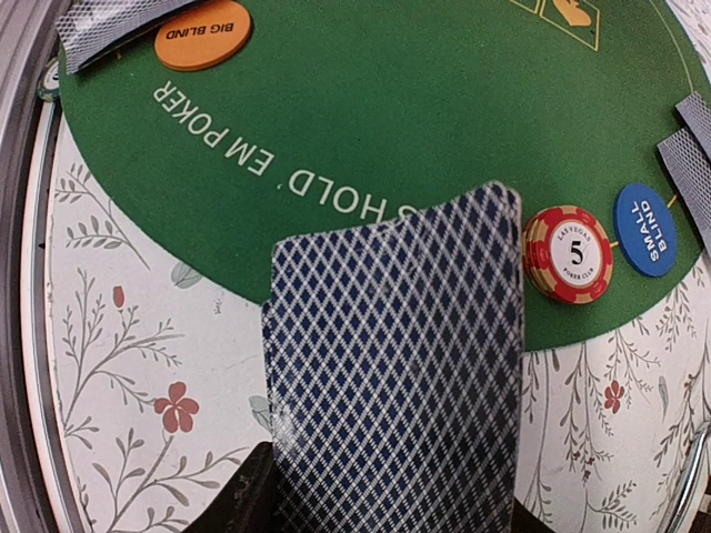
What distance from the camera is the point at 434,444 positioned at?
6.4 cm

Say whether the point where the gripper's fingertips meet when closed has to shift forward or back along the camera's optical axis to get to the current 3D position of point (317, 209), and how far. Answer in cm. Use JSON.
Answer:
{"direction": "forward", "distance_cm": 4.6}

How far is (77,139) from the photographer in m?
0.14

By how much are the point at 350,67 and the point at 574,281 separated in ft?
0.43

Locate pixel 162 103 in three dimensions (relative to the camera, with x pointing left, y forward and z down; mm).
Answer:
(86, 142, -71)

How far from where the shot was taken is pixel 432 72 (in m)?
0.16

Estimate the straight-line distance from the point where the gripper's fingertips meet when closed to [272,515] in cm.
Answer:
2.9

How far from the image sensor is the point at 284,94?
0.15 m

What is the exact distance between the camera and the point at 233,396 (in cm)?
12.5

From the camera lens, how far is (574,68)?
0.559 feet

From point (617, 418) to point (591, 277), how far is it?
0.07 meters

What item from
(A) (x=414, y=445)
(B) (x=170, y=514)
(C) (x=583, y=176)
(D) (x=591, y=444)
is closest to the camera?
(A) (x=414, y=445)

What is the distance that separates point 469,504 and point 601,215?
0.15m

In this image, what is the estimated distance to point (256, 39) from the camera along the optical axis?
0.15 metres

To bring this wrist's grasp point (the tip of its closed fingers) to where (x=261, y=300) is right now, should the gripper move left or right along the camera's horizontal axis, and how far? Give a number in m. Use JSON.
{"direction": "left", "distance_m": 0.035}

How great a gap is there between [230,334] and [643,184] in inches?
8.14

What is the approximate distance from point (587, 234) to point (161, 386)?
176mm

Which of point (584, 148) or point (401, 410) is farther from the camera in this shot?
point (584, 148)

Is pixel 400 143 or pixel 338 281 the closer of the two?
pixel 338 281

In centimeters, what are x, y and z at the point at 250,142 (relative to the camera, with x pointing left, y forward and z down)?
(4.3, 14.2, -4.9)

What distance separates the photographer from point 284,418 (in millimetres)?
81

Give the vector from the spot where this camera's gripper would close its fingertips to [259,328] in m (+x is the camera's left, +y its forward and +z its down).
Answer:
(0.036, 0.038, -0.030)

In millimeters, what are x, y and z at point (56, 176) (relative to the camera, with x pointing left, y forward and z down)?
(140, 134, -41)

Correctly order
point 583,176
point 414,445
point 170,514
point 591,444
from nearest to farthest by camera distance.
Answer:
point 414,445
point 170,514
point 591,444
point 583,176

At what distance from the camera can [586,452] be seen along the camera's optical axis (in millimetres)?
132

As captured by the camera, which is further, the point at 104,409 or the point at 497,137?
the point at 497,137

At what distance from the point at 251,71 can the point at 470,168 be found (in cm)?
10.4
